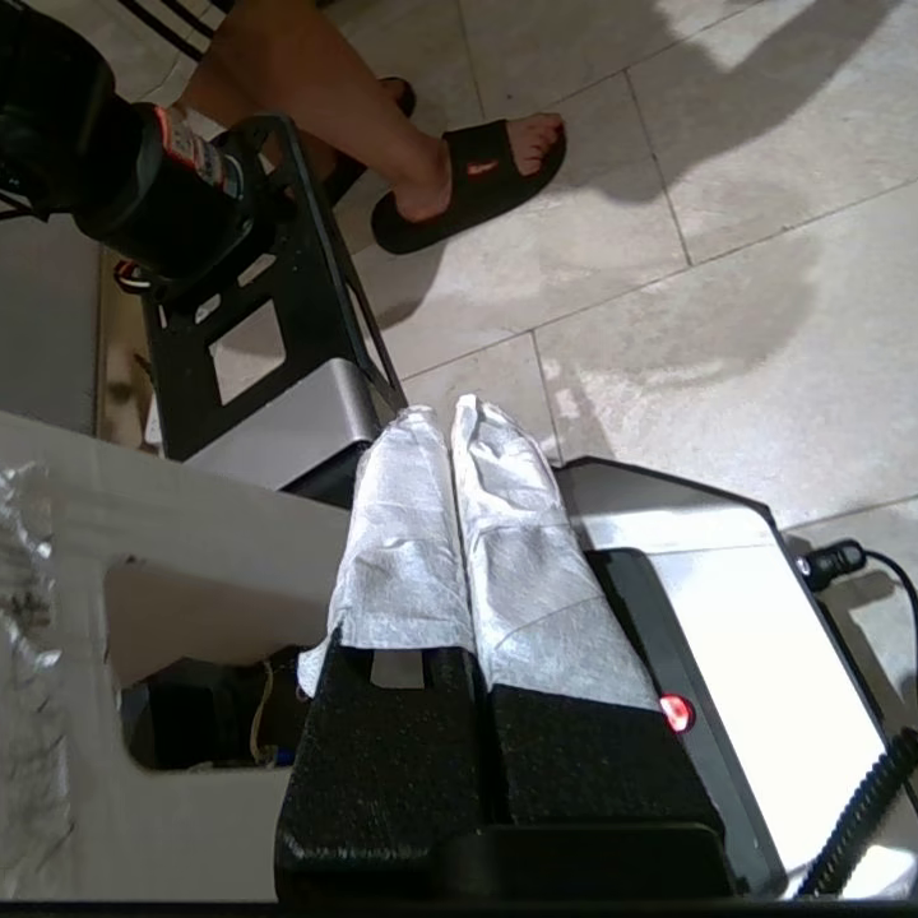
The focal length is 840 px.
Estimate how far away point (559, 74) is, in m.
1.37
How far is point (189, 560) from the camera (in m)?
0.30
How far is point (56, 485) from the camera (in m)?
0.27
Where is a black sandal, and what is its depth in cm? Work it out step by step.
Pixel: (492, 189)
Endpoints: (446, 132), (485, 221)
Size in pixels = √((485 − 446)² + (221 − 132)²) = 97 px
Physical size ≈ 14.6 cm
Distance = focal length × physical size / size in pixels = 840 × 14.6 / 97 = 126.4 cm
